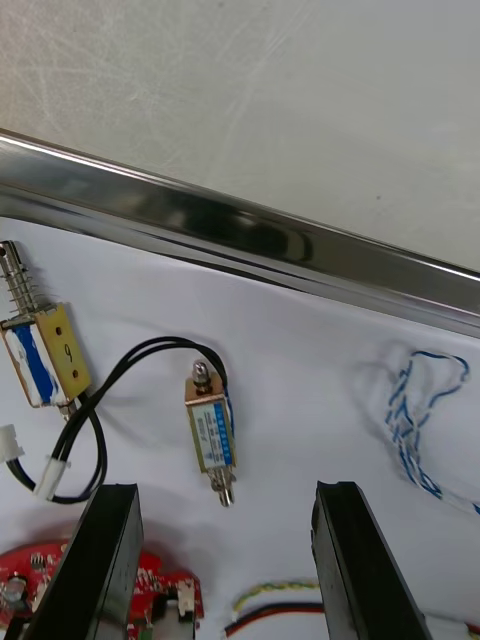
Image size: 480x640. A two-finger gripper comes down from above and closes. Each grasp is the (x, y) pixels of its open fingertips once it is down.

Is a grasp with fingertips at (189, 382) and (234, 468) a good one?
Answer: No

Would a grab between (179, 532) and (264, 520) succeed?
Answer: No

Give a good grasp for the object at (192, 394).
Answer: [[166, 449], [260, 438]]

